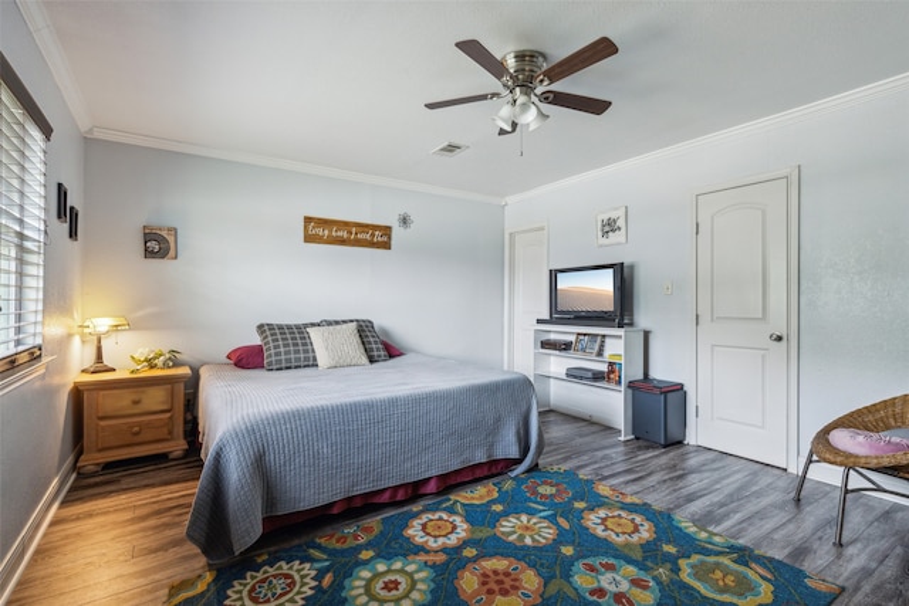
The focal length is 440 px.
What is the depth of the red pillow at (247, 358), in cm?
346.9
